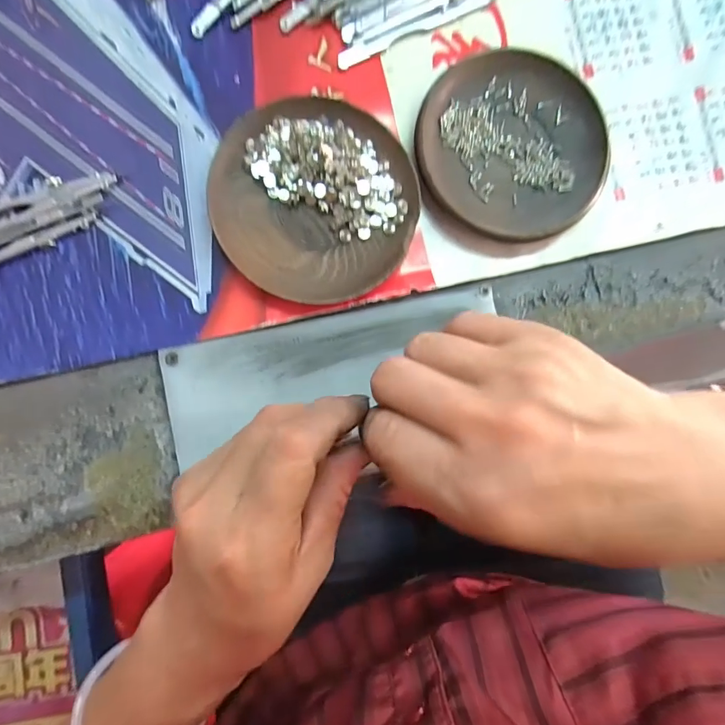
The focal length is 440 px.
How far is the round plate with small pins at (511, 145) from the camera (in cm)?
26.7
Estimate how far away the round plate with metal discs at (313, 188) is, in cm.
25.7
